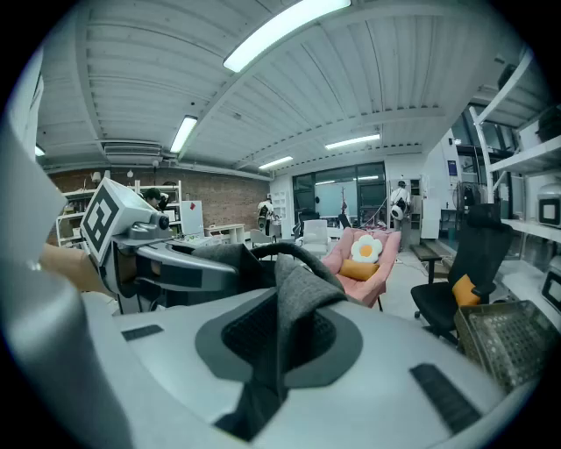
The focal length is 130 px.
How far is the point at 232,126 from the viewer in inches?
90.98

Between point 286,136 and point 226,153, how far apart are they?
1855 millimetres

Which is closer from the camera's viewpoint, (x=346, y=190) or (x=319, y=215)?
(x=346, y=190)

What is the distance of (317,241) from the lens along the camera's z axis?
250.6cm

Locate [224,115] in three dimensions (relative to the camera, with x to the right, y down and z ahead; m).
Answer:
(-1.067, -2.006, 1.913)

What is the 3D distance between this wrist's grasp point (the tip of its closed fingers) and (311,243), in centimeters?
252.7

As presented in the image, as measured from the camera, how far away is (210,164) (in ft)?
12.653

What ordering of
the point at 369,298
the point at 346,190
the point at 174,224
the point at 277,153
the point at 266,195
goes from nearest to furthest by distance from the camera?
1. the point at 369,298
2. the point at 174,224
3. the point at 277,153
4. the point at 346,190
5. the point at 266,195

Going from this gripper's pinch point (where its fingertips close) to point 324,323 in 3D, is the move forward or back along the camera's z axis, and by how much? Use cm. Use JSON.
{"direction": "back", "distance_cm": 2.7}

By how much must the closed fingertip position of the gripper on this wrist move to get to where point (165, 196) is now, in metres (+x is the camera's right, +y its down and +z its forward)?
(-1.649, -0.440, 1.378)

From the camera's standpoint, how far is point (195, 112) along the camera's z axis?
1.616m

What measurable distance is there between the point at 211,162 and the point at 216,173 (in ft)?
1.315

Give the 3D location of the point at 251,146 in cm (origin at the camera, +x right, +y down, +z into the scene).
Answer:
(-88.4, -215.9, 333.4)

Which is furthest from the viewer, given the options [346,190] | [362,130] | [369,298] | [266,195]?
[266,195]

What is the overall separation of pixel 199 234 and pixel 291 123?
352.1 cm

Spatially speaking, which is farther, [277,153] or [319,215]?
[319,215]

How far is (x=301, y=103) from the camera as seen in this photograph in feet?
5.905

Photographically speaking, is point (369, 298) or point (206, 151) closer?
point (369, 298)

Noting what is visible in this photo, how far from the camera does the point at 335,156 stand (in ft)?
13.710

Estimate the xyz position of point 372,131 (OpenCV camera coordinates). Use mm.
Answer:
(2124, -2222, 2411)

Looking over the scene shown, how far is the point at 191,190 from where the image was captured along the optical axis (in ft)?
11.469

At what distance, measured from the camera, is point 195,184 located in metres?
3.572

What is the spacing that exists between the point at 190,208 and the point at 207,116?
2.259 metres

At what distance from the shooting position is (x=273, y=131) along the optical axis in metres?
2.702

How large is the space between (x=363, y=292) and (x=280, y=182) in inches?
215.65

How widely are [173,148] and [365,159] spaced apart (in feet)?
16.869

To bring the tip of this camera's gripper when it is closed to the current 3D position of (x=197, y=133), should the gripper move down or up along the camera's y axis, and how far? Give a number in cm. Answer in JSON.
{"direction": "up", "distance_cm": 180.7}
